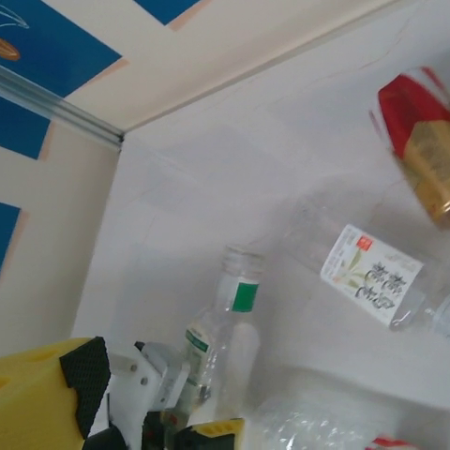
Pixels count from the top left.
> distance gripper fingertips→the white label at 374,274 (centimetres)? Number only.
23.0
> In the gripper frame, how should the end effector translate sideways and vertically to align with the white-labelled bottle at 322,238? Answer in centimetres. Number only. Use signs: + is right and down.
+4.3, +12.7
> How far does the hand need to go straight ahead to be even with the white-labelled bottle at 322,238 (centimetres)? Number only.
29.5
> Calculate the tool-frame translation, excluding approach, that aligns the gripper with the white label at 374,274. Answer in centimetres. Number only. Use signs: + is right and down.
+7.6, +10.4
